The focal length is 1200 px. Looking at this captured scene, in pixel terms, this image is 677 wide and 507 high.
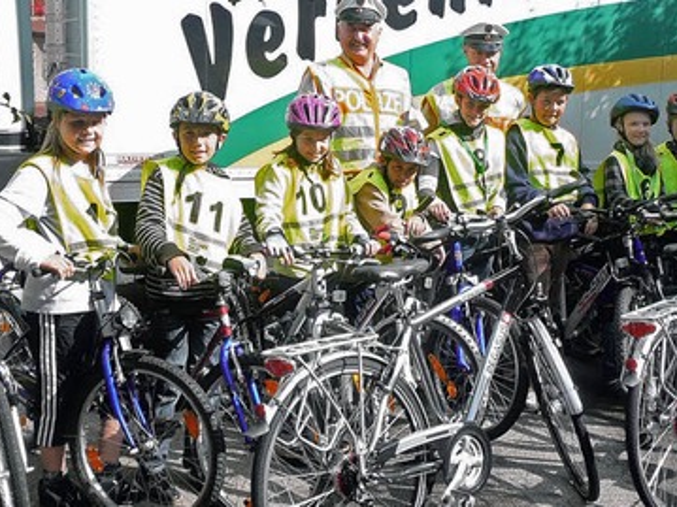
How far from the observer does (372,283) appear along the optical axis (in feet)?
16.8

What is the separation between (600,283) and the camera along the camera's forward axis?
6151 millimetres

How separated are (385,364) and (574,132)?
4.98m

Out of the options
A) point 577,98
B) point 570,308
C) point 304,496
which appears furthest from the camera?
point 577,98

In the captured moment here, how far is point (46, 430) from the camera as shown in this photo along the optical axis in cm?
434

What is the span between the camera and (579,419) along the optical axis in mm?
4681

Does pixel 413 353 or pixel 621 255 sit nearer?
pixel 413 353

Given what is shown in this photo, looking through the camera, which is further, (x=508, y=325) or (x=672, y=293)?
(x=672, y=293)

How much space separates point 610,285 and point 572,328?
30cm

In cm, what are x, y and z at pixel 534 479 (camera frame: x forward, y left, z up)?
(525, -86, -99)

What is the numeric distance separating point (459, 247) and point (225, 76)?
2.43m

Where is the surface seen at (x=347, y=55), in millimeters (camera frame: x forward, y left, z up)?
(6392, -50, 1058)

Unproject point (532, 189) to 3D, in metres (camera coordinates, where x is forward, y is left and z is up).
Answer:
(6.16, -1.00, 0.33)

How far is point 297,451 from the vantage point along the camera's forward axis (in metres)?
4.00

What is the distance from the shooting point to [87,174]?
447 cm

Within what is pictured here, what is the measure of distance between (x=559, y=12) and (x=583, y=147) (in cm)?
100

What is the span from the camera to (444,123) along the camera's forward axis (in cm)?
659

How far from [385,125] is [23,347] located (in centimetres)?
259

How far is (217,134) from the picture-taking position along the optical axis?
4.77 meters

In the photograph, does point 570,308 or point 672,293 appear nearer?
point 672,293

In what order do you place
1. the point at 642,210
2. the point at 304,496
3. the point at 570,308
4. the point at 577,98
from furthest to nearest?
the point at 577,98, the point at 570,308, the point at 642,210, the point at 304,496

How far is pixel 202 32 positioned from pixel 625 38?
3.29m

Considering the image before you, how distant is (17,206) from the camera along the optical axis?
169 inches
